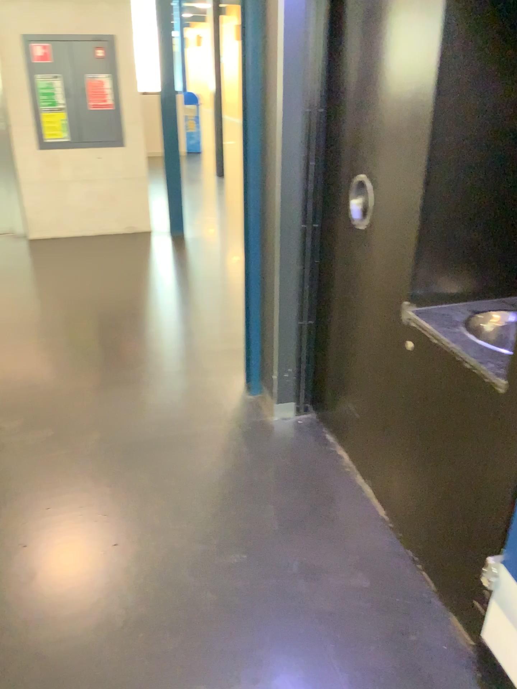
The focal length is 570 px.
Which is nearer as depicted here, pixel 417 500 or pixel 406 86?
pixel 406 86

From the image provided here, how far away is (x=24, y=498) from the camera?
7.44 ft

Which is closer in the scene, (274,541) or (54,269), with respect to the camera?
(274,541)

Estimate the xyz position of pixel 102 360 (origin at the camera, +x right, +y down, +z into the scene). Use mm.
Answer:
(-898, 137, 3324)

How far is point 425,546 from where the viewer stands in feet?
6.10

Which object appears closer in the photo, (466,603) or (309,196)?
(466,603)

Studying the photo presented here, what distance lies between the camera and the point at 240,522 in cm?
216

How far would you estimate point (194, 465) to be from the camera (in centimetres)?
247

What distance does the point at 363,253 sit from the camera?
2.12 meters

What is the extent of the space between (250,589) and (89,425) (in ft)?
4.02

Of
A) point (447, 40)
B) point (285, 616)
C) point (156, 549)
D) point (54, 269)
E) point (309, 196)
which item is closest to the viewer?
point (447, 40)

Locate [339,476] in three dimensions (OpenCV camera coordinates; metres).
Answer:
(0.34, 0.58, 2.40)

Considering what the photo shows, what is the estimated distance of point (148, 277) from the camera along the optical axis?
459 cm

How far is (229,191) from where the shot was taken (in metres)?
2.64

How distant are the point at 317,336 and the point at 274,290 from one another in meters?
0.31

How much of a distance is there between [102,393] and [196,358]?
0.60 m

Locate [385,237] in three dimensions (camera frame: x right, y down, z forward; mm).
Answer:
(420, -329, 1887)

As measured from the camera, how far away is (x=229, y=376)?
10.3 feet

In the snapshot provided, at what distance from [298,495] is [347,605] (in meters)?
0.54

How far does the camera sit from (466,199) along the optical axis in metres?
1.73

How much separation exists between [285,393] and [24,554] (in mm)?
1321

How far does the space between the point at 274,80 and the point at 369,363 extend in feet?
3.70

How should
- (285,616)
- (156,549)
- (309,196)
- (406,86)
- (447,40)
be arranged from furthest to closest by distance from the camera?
1. (309,196)
2. (156,549)
3. (285,616)
4. (406,86)
5. (447,40)
